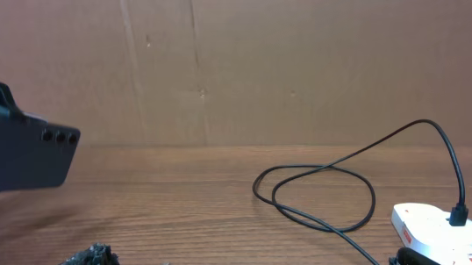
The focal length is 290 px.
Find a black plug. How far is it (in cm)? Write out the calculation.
Location: (458, 215)
Edge pixels: (455, 226), (462, 205)
Size in pixels = sqrt((462 - 455)^2 + (226 - 205)^2) = 22 px
Real size: about 2.2 cm
Distance from the camera = focal length * real size / size in pixels = 290 * 2.2 / 22 = 29.0 cm
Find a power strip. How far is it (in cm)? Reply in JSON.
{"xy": [448, 244], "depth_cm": 26.7}
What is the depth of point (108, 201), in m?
0.461
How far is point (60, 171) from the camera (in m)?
0.329
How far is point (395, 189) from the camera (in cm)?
44.4
